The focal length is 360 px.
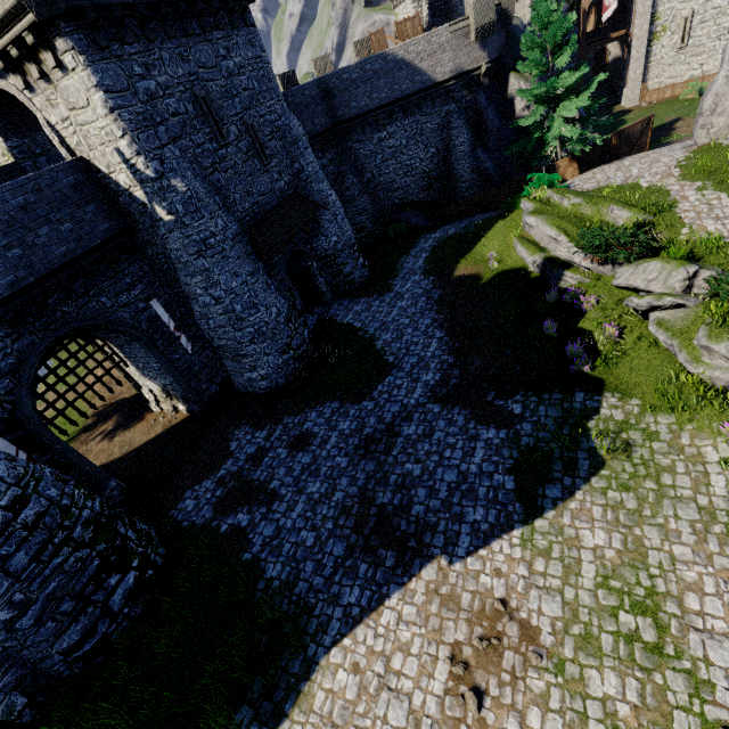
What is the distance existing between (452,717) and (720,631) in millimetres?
5367

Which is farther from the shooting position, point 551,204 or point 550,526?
point 551,204

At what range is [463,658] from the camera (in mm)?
7785

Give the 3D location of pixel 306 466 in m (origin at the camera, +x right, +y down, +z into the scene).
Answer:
(-2.14, 3.79, 13.55)

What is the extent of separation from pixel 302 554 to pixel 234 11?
21738mm

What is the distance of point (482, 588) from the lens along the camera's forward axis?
8.62 meters

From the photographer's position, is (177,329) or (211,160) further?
(177,329)

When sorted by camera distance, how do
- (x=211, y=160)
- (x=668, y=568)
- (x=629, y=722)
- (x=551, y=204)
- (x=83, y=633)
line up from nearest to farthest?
(x=629, y=722) → (x=668, y=568) → (x=83, y=633) → (x=211, y=160) → (x=551, y=204)

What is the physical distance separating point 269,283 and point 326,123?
45.0ft

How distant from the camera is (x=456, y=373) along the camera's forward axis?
14719 mm

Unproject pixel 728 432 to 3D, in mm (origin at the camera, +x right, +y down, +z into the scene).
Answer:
(9189, 1711, 9203)

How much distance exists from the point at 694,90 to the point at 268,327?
4146 cm

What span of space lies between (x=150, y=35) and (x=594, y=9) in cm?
4302

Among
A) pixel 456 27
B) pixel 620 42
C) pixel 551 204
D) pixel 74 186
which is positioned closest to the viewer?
pixel 74 186

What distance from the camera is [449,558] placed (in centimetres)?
933

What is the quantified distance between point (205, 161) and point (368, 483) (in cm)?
1387

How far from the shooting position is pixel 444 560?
9320 millimetres

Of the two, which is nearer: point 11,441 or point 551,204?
point 11,441

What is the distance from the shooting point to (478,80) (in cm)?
2422

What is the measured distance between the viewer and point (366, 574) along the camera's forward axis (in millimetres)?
9766

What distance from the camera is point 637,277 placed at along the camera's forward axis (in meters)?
12.4

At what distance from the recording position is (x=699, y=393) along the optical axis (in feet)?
33.1

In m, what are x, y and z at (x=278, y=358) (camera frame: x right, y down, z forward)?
(-4.08, -0.30, 17.30)
